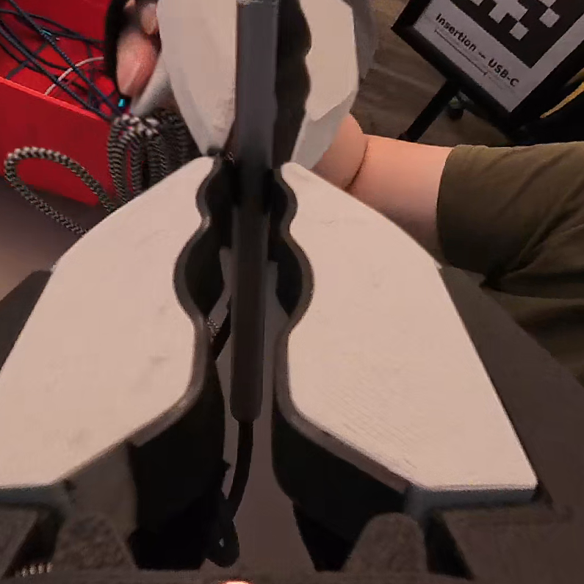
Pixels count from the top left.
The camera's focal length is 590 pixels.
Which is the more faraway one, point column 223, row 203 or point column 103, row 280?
Point column 223, row 203 is deeper.
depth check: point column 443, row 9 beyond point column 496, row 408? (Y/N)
Y.
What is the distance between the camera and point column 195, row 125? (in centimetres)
About 15.3 cm from the camera.
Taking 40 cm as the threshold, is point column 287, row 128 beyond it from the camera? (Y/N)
N.
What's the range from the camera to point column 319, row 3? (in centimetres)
19.6 cm from the camera.
